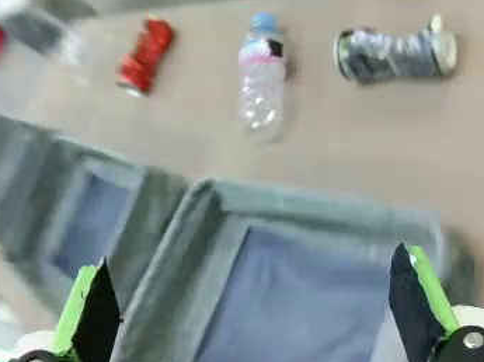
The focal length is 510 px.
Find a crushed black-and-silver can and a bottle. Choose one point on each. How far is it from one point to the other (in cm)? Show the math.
Crushed black-and-silver can: at (371, 56), depth ≈ 48.1 cm
Bottle: at (261, 58), depth ≈ 58.0 cm
Offset in the image plane ≈ 10.2 cm
Depth offset = 58.0 - 48.1 = 9.9 cm
Straight-line distance = sqrt(offset in the image plane^2 + depth offset^2) = sqrt(10.2^2 + 9.9^2) = 14.2 cm
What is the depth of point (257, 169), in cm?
57.0
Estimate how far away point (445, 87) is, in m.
0.46
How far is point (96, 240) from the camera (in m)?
0.70
